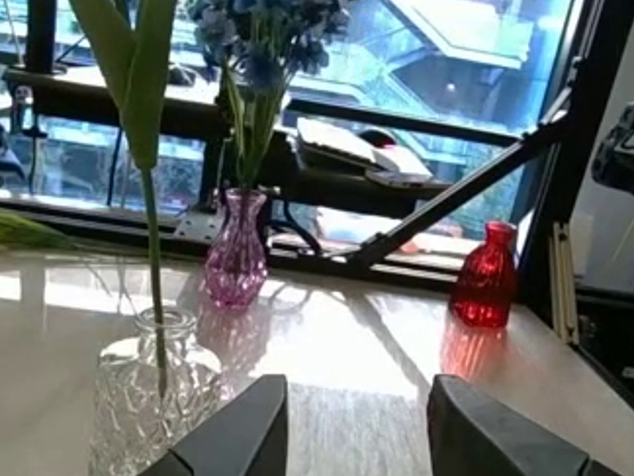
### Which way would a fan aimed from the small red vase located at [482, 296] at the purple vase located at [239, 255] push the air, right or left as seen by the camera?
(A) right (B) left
(B) left

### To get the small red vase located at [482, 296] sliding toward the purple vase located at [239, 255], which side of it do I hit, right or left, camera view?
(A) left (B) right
(B) right

